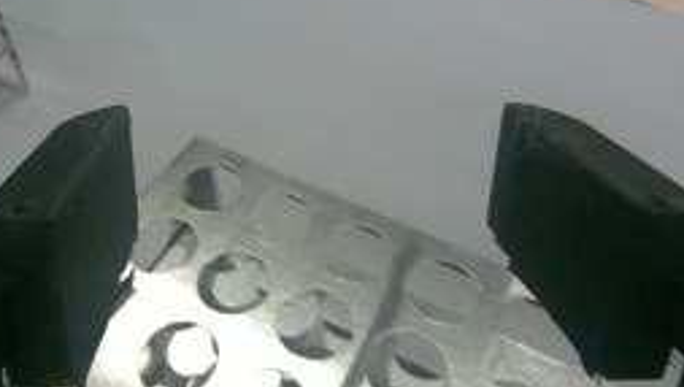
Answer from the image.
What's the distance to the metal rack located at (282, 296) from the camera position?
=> about 0.15 meters
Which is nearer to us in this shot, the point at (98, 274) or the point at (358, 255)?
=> the point at (98, 274)
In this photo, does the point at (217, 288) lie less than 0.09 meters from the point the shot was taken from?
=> no
